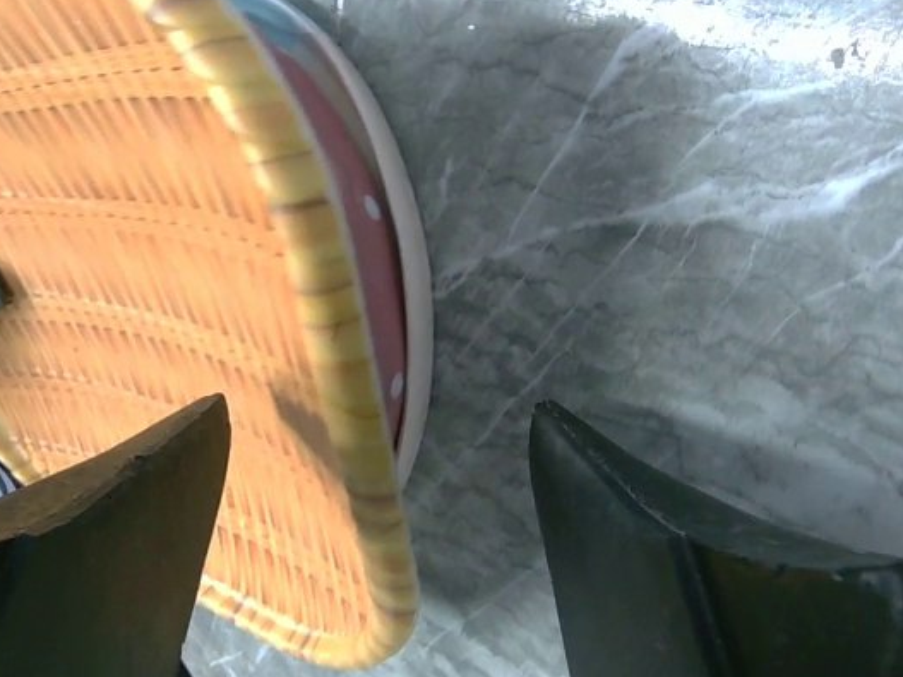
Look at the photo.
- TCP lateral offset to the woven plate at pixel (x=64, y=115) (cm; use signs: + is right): -6.9
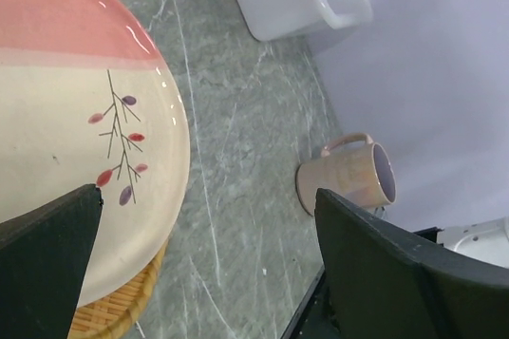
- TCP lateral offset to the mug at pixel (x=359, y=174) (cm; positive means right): 18.2
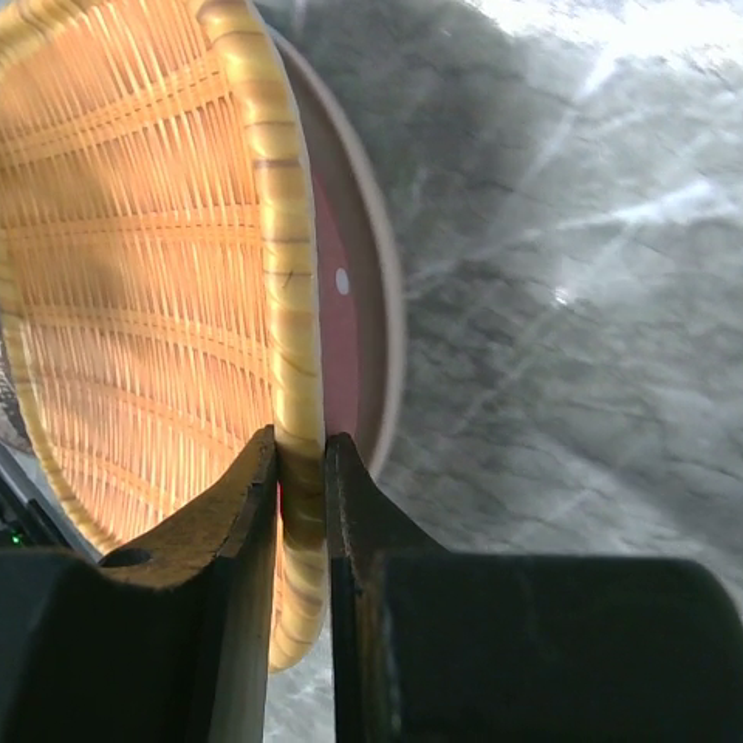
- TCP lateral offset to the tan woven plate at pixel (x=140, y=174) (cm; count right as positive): -5.3
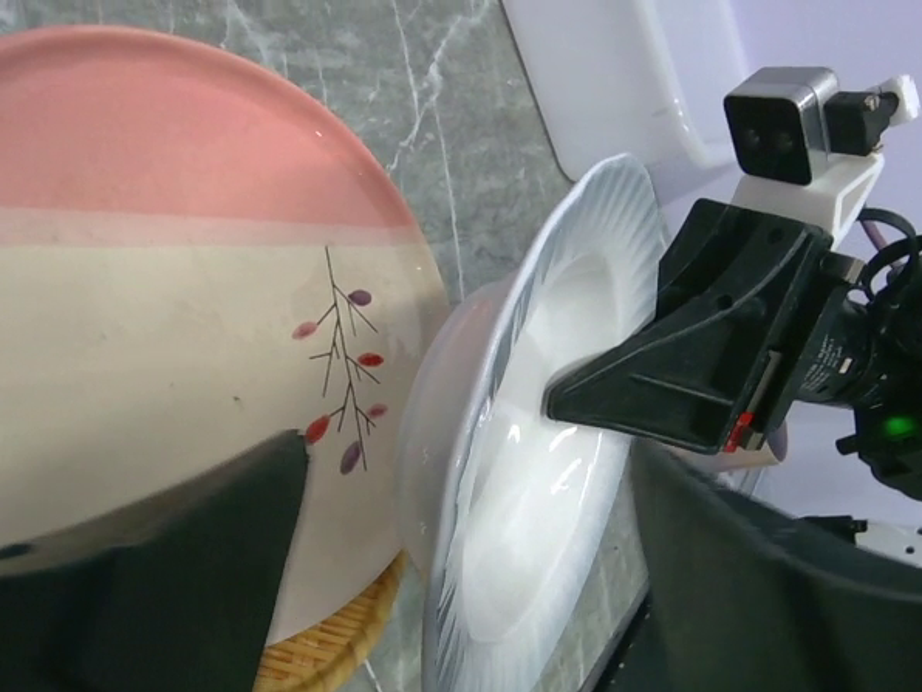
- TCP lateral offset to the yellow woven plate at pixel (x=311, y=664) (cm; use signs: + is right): -6.1
